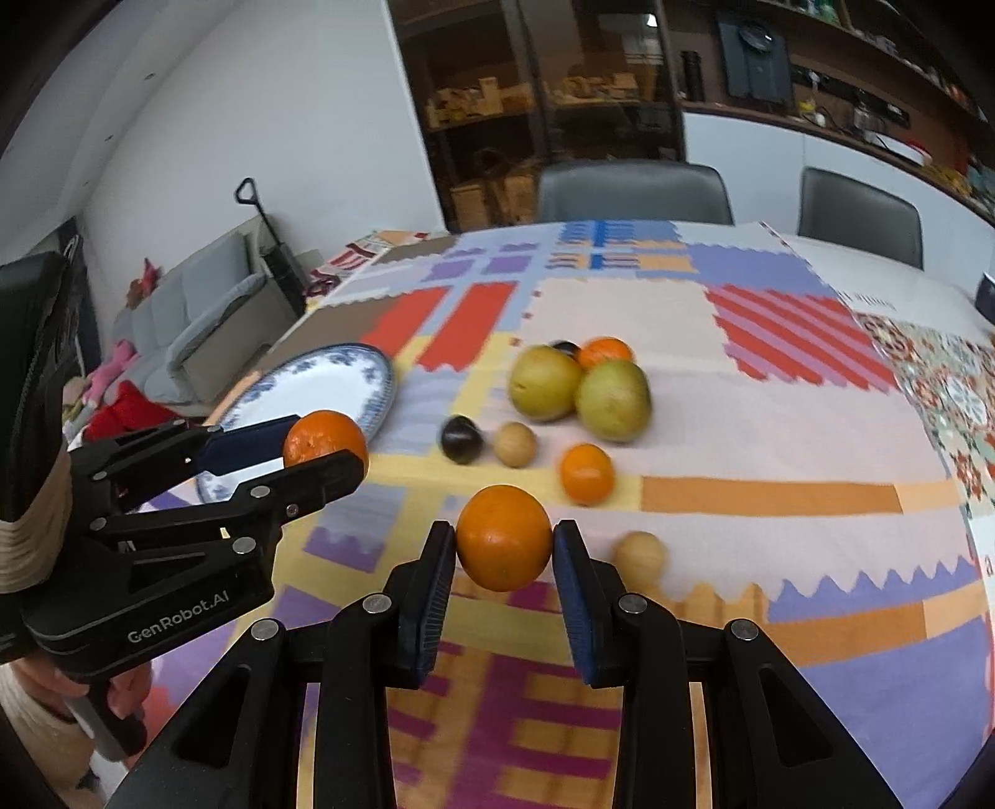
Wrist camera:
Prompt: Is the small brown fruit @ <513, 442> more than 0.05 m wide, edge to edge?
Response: Nope

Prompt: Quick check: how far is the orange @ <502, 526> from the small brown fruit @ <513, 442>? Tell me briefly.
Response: I get 0.116 m.

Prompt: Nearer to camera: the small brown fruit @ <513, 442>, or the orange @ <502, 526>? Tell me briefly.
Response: The orange is nearer.

